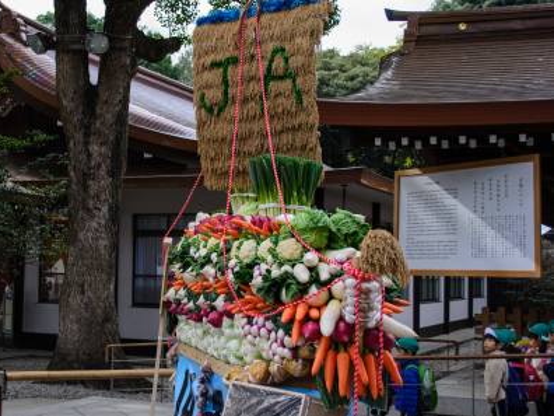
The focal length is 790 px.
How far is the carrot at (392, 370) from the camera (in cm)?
318.9
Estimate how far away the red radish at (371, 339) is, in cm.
306.1
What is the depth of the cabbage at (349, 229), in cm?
336.7
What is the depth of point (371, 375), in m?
3.064
